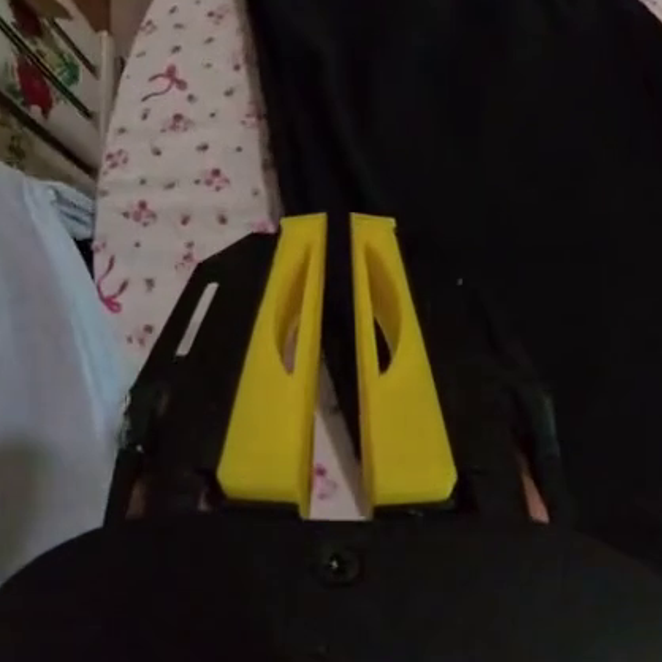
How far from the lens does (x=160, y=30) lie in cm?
25.0

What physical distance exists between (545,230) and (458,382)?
0.546 ft

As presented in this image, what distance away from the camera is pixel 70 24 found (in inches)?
25.35

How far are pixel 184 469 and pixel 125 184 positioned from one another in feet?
0.738

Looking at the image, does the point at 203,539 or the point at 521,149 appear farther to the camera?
the point at 521,149

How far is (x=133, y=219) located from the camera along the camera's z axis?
0.235m

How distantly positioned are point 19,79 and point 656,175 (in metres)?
0.789

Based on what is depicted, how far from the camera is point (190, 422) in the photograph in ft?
0.241

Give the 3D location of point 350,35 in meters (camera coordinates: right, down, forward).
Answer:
(0.012, -0.171, 0.220)

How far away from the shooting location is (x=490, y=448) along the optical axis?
2.73 inches

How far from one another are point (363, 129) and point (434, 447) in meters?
0.192

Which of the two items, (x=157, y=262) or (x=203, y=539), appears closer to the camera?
(x=203, y=539)

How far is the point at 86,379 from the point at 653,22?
419 millimetres

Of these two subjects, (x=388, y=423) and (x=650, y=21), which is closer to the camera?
(x=388, y=423)

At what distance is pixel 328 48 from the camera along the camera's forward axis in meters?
0.220

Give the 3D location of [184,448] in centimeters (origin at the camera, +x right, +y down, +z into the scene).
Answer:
(-2.3, 2.0, 7.0)

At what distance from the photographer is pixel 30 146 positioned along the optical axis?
540 mm

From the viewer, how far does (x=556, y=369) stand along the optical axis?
20.2cm

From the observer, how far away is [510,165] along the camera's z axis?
0.210 metres

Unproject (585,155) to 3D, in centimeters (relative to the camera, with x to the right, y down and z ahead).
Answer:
(14.2, -9.0, 20.7)

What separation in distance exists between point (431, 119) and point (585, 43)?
123mm
